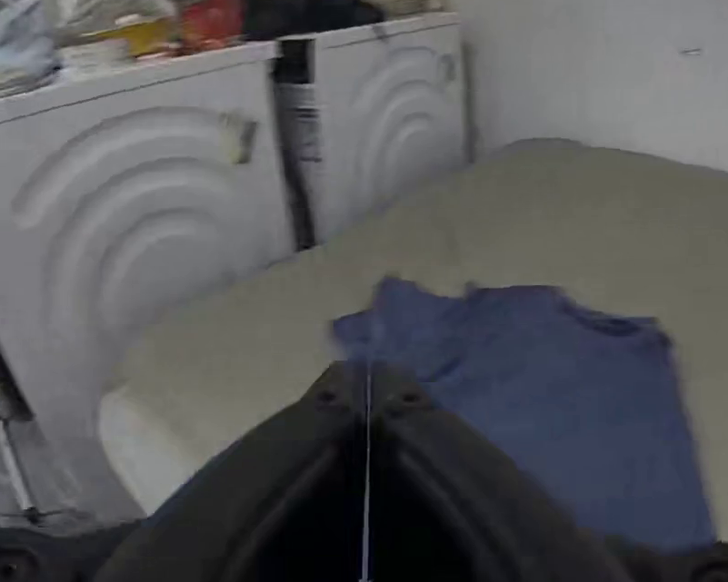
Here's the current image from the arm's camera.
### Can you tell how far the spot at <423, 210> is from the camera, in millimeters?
About 952 millimeters from the camera.

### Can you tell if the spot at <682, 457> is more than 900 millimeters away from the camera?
No.

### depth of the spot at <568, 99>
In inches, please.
The spot at <568, 99> sits about 47.7 inches away.

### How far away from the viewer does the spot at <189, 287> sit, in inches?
The camera is 31.8 inches from the spot at <189, 287>.

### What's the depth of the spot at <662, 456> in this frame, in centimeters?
The spot at <662, 456> sits about 42.2 centimeters away.

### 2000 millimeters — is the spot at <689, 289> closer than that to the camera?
Yes.

